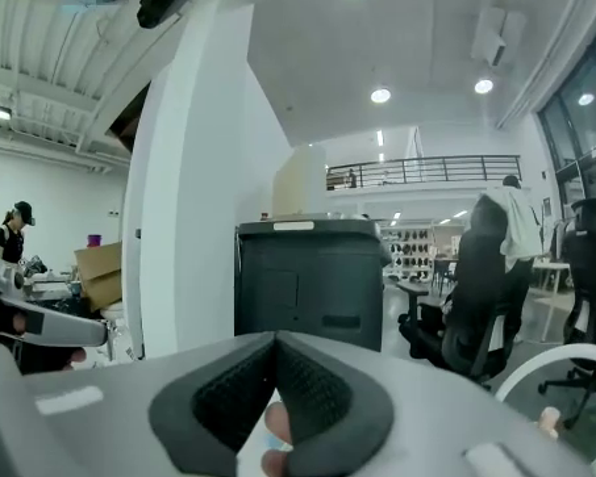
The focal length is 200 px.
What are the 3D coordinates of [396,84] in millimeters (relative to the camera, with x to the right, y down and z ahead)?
(2581, -3836, 4050)

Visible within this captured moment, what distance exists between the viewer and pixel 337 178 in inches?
234.52

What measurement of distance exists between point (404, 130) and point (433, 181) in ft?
5.947

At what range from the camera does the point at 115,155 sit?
2271 millimetres

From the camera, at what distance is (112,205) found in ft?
8.961

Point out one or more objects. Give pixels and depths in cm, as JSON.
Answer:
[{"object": "big black copier", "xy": [311, 287], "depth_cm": 62.2}, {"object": "balcony railing", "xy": [421, 170], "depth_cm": 496.4}]

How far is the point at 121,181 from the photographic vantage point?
2857 millimetres

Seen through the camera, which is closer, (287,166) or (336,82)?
(287,166)

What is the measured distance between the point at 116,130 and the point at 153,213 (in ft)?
8.726

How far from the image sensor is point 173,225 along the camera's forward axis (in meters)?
0.445

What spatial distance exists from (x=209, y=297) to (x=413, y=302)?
967mm

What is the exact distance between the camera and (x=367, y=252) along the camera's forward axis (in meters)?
0.614

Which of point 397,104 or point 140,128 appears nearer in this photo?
point 140,128

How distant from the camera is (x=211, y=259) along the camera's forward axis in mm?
553

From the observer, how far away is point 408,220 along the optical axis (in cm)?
528.5

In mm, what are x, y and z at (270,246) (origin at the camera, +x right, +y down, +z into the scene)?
(-94, 27, 672)

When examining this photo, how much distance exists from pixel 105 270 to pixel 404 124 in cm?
730.1

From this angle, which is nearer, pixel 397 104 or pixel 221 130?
pixel 221 130
